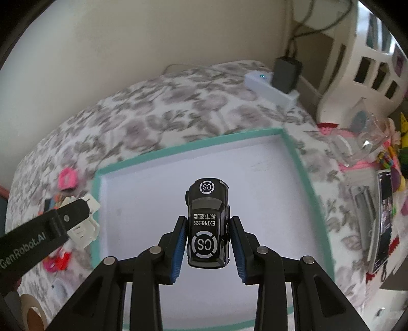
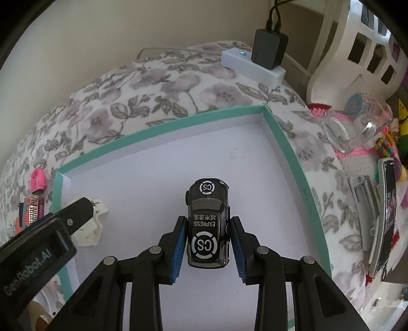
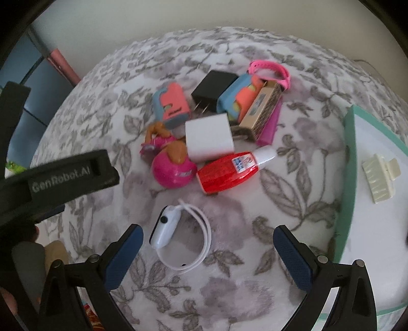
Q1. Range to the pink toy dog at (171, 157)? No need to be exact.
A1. approx. 128 mm

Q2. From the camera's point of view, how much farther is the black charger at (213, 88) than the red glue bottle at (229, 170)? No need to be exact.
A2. approx. 29 mm

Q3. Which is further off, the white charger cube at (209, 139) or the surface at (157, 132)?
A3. the surface at (157, 132)

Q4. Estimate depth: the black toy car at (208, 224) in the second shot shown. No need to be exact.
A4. approx. 103 mm

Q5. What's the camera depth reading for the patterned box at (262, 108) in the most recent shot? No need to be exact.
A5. approx. 135 mm

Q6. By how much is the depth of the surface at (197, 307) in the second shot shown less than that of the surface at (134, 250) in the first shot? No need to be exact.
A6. 63 mm

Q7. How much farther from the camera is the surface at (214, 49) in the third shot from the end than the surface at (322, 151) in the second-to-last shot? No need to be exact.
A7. 166 mm

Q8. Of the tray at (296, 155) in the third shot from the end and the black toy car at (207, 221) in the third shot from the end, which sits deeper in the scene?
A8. the tray

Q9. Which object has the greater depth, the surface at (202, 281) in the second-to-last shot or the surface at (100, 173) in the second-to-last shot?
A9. the surface at (100, 173) in the second-to-last shot

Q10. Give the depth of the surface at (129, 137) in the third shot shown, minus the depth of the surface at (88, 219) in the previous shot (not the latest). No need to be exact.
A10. 98 mm

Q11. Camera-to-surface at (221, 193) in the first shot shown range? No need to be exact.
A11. approx. 118 mm

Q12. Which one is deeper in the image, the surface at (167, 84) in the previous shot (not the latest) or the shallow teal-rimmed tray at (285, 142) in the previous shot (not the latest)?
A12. the surface at (167, 84) in the previous shot (not the latest)

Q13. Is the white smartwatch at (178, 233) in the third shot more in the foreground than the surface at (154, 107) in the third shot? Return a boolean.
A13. true

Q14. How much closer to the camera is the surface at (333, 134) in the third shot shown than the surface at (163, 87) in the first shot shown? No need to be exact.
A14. 180 mm

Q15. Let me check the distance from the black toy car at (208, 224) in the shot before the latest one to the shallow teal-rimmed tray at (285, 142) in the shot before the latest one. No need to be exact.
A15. approx. 115 mm

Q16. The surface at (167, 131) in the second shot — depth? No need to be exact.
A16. approx. 166 mm

